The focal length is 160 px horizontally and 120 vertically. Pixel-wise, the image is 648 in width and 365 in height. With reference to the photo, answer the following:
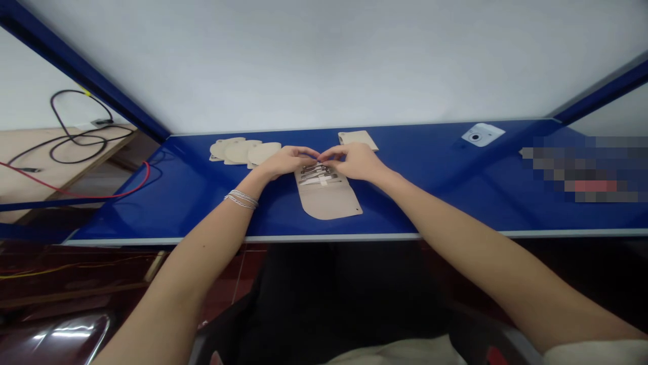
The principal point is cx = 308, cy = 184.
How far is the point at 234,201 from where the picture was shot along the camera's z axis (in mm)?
245

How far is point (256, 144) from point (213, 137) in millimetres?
208

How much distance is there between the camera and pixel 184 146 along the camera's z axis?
519 mm

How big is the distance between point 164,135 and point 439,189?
3.011ft

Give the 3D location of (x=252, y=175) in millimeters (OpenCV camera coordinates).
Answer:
(-94, -21, 271)

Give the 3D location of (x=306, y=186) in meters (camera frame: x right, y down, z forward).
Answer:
(-0.003, 0.005, 0.321)

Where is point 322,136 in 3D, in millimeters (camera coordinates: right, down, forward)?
(42, -189, 474)

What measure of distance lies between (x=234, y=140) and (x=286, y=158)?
22.8 centimetres

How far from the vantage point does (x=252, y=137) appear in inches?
19.42

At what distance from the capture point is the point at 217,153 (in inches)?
15.48

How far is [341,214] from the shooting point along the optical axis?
0.275 metres

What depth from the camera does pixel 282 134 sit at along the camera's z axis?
485 mm

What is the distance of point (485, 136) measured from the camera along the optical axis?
1.173 ft

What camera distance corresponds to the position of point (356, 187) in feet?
1.006

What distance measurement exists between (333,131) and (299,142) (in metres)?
0.109

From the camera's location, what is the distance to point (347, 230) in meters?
0.262
